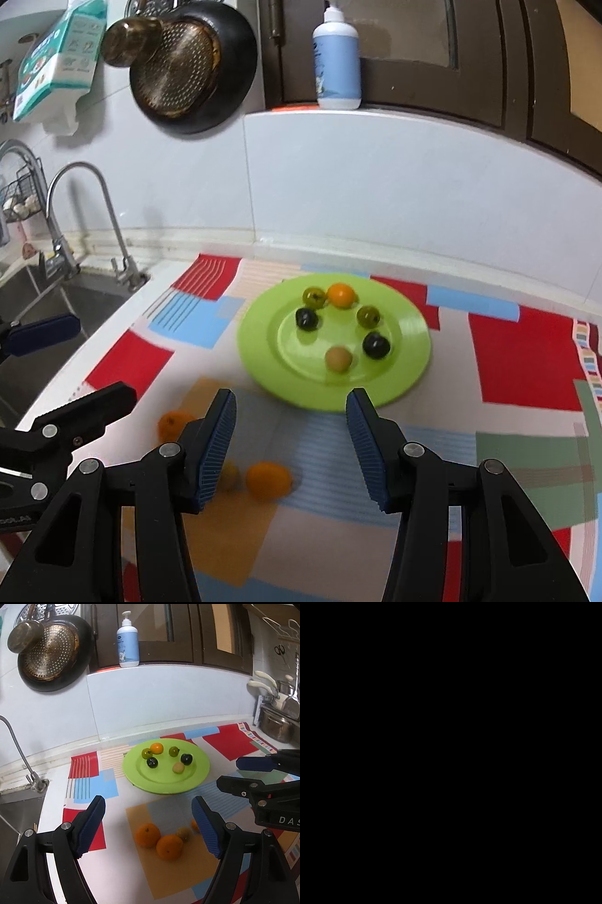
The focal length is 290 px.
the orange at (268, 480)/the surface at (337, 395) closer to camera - The orange at (268, 480).
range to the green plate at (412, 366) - 11 in.
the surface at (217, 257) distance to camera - 18 in.
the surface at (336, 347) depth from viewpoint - 11 in.
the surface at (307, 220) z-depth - 16 in.
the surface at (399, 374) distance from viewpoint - 11 in.
